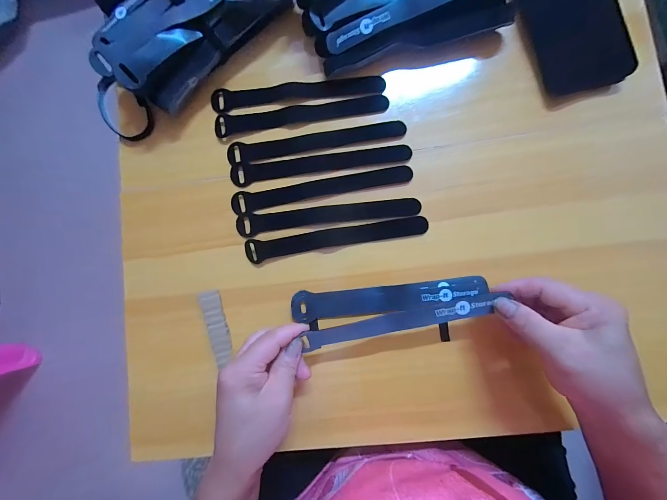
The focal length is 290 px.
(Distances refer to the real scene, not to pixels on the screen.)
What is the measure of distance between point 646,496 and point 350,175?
0.368m

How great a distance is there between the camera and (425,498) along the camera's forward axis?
211 millimetres

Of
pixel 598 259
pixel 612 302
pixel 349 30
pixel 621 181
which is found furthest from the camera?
pixel 598 259

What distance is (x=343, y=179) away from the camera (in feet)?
1.079

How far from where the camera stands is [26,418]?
0.961 m

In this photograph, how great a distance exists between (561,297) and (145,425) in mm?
428

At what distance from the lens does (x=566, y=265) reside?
1.698ft

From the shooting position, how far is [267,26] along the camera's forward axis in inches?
13.65

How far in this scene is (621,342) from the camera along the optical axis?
0.199 m

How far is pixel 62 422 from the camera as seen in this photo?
1.051 meters

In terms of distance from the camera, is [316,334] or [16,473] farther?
[16,473]

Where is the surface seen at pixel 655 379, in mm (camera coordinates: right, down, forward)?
(524, 211, 464)

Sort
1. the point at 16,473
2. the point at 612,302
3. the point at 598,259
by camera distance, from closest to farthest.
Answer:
1. the point at 612,302
2. the point at 598,259
3. the point at 16,473

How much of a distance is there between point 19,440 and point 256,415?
132.5 cm

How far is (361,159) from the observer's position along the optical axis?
0.325 m

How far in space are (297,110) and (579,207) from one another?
1.593 feet

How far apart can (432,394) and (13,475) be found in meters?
1.451

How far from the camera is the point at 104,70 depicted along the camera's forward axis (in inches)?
11.24

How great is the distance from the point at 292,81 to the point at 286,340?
0.937ft

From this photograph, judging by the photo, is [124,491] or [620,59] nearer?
[620,59]

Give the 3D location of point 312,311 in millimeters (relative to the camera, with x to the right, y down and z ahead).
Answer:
(-23, 66, 304)

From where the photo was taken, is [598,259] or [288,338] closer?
[288,338]

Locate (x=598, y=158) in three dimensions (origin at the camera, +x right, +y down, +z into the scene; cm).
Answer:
(40.3, -13.9, 43.4)
